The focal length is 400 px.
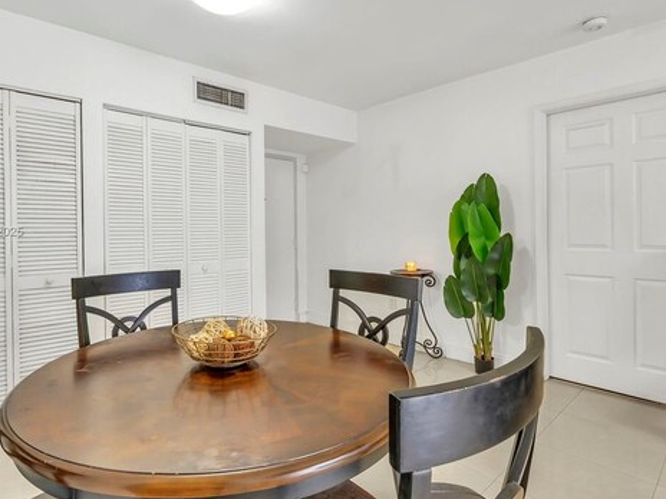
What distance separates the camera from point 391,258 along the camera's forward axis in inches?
165

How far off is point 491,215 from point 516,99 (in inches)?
39.2

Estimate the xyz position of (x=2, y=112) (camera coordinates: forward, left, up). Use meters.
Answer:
(2.20, 1.97, 0.82)

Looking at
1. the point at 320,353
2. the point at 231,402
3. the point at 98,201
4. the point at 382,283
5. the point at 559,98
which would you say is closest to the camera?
the point at 231,402

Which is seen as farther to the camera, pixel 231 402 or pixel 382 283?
pixel 382 283

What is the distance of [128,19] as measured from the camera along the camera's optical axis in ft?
7.65

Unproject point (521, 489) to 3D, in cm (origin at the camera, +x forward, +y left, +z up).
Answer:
(79, -34, -43)

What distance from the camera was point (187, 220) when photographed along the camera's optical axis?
3.08 meters

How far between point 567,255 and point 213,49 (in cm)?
307

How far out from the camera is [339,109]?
14.0 ft

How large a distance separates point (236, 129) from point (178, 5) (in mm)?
1214

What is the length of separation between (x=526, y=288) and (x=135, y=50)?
3443 millimetres

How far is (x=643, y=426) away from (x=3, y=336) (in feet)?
12.5

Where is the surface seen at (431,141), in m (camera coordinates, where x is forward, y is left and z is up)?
(3.83, -0.90, 1.02)

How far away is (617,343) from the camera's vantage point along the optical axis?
3065 millimetres

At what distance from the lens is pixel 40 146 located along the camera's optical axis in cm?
236

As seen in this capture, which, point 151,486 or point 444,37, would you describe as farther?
point 444,37

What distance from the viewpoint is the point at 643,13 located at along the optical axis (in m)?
2.59

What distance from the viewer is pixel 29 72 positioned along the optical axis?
2263mm

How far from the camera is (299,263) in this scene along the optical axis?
16.6 feet

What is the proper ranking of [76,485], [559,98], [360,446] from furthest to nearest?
[559,98] → [360,446] → [76,485]

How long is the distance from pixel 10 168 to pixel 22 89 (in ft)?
1.60
